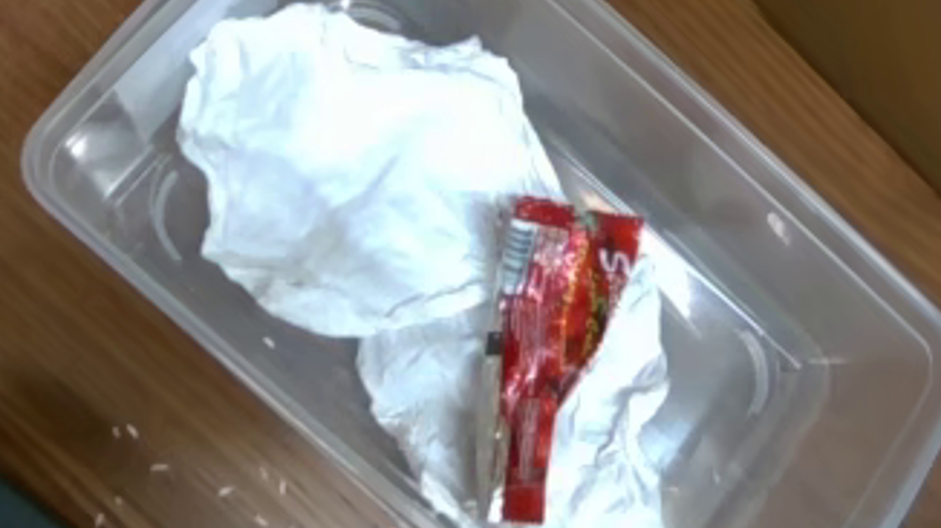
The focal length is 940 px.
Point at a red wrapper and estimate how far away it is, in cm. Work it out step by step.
Location: (570, 249)
Edge pixels: (521, 520), (577, 210)
Apparent span = sqrt((577 - 521)^2 + (520 - 210)^2) = 315 px
True span: about 13.2 cm
Depth = focal length * true span / apparent span = 940 * 13.2 / 315 = 39.4 cm
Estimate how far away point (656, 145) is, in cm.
40.3
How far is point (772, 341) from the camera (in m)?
0.452
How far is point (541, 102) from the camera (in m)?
0.436
